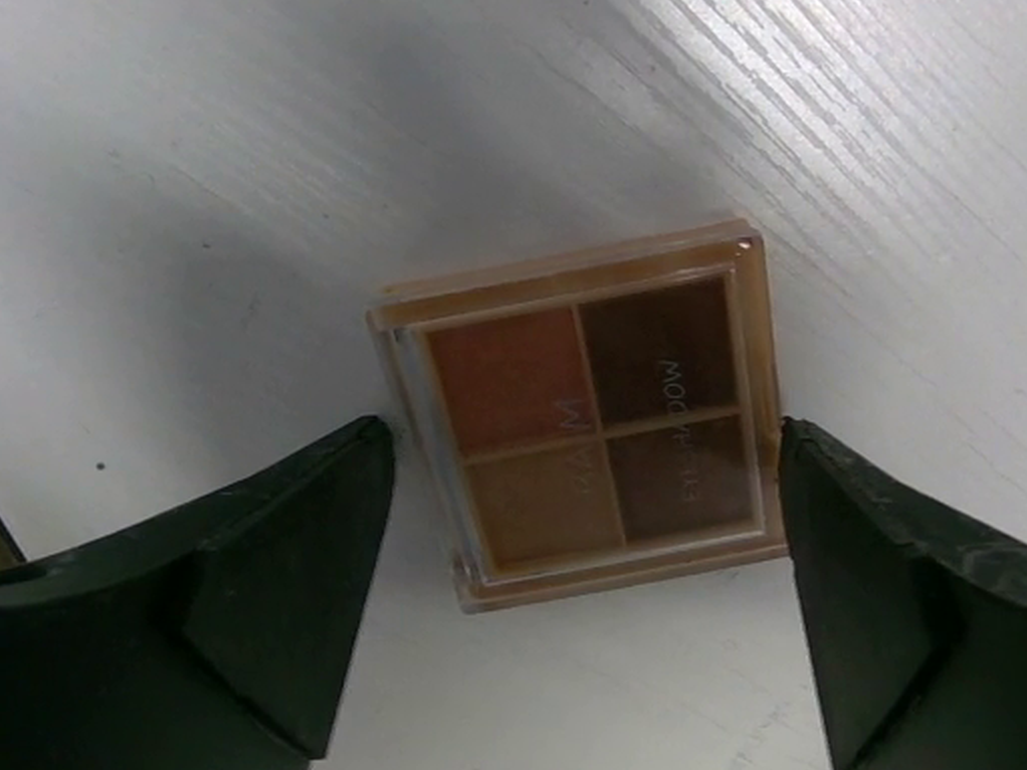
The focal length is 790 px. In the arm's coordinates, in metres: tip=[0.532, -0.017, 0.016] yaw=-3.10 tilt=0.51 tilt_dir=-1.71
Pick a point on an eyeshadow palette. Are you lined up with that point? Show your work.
Eyeshadow palette: pixel (587, 393)
Where the gripper would land: (581, 438)
Offset right in the image ≈ 0.001 m
Offset up in the image ≈ 0.011 m
Image right, in the arm's axes = (cos(yaw), sin(yaw)) = (cos(-3.10), sin(-3.10)) = (-0.999, -0.042)
Image up, in the arm's axes = (-sin(yaw), cos(yaw)) = (0.042, -0.999)
Move = offset right * image right + offset up * image up = 0.001 * (-0.999, -0.042) + 0.011 * (0.042, -0.999) = (-0.001, -0.011) m
Goal = tip + move = (0.532, -0.017) + (-0.001, -0.011) = (0.531, -0.028) m
Length of the move = sqrt((-0.001)^2 + (-0.011)^2) = 0.011 m
Lined up (within 0.02 m)? 0.011 < 0.02, so yes
